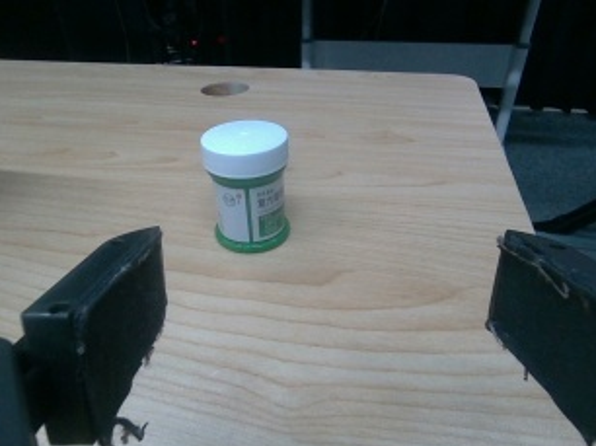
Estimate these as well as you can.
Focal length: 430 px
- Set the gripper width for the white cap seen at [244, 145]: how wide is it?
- It's about 3.7 centimetres across.
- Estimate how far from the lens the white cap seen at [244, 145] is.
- The camera is 18.8 centimetres from the white cap seen at [244, 145].
